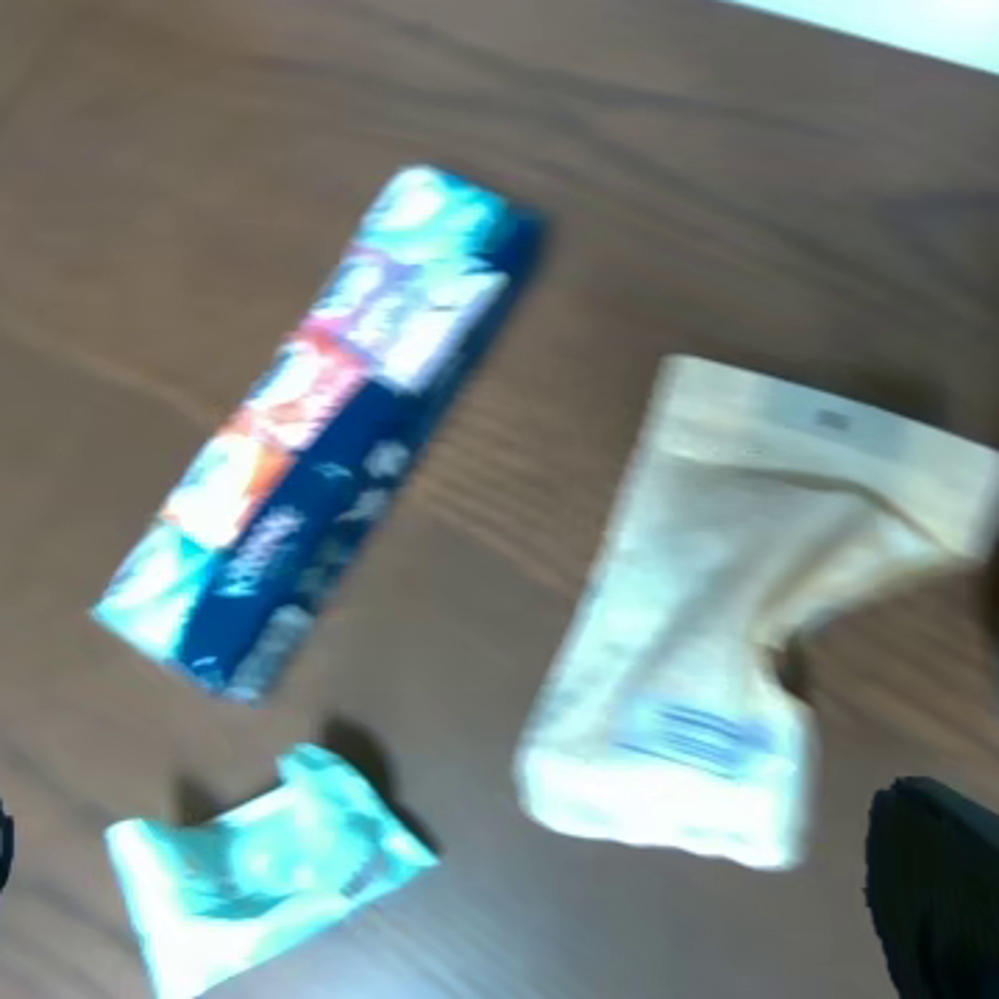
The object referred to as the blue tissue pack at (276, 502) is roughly 267 millimeters long.
